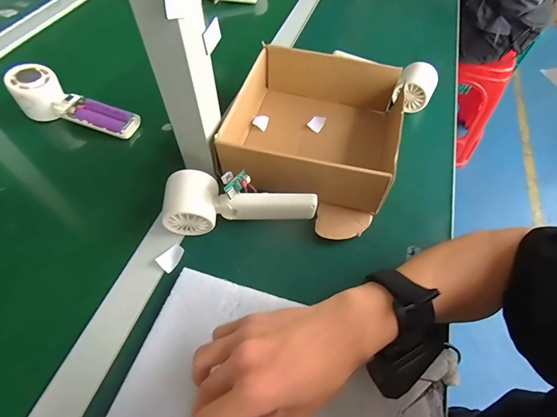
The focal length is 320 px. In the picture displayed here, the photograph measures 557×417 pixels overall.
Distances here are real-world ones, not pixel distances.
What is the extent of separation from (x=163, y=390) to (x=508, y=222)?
156.1 cm

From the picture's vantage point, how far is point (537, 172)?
138.8 centimetres

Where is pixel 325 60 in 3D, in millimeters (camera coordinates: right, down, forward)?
(67, -213, 455)

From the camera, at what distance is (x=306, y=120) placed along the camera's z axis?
1.532 feet

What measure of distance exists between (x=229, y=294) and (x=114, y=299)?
0.378 feet

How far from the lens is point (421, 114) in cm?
49.0

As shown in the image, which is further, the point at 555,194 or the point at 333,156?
the point at 555,194

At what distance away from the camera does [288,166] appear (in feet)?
1.163

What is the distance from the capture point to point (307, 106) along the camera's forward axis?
480 millimetres

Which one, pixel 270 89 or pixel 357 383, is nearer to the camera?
pixel 357 383

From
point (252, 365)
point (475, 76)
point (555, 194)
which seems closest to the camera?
point (252, 365)

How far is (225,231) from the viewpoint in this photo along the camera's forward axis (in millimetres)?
365

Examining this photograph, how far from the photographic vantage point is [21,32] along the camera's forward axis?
0.568 meters

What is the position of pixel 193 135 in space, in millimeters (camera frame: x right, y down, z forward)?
(-94, -81, 359)

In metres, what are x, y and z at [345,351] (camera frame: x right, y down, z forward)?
(0.047, 0.100, 0.222)

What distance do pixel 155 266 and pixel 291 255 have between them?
0.146 meters

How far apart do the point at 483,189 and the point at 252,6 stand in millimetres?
1288

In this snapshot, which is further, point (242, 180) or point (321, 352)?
point (242, 180)

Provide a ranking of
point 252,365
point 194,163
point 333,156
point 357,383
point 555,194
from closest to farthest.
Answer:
point 252,365, point 357,383, point 194,163, point 333,156, point 555,194

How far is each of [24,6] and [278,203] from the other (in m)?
0.675

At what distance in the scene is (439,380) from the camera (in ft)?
0.941

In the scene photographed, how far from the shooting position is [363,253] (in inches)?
14.15

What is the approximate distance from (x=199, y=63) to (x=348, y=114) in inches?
10.02
